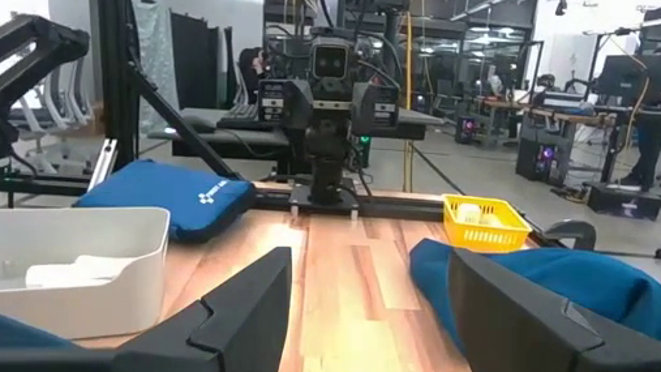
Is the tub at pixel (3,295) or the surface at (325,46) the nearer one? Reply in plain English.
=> Between the tub at pixel (3,295) and the surface at (325,46), the one more in the foreground is the tub at pixel (3,295).
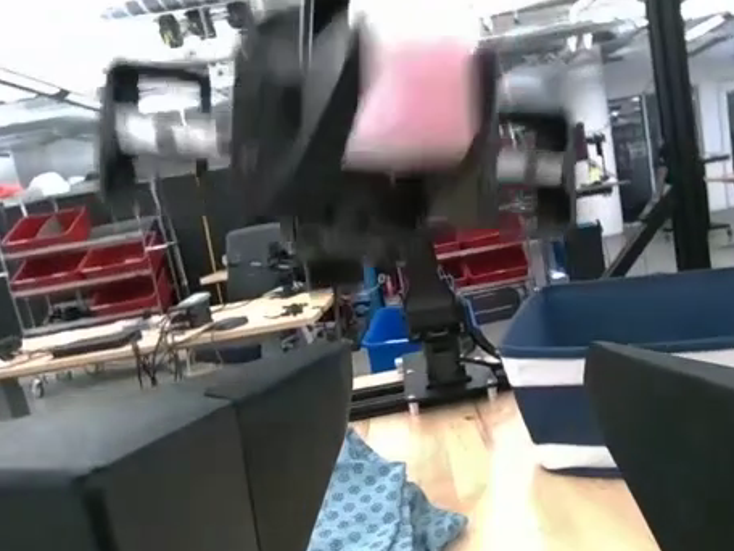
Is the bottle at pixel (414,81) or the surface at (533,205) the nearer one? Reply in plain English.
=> Between the bottle at pixel (414,81) and the surface at (533,205), the one more in the foreground is the bottle at pixel (414,81).
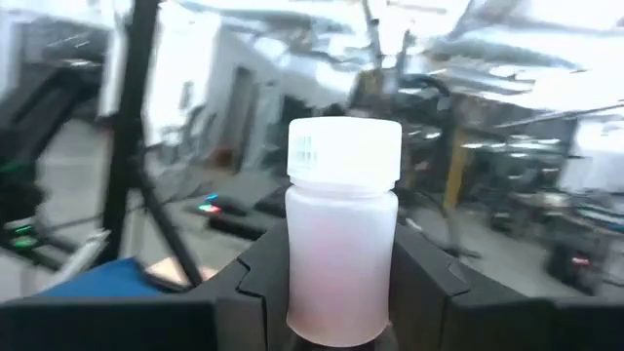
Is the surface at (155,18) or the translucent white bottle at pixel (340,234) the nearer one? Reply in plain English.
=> Between the surface at (155,18) and the translucent white bottle at pixel (340,234), the one more in the foreground is the translucent white bottle at pixel (340,234).
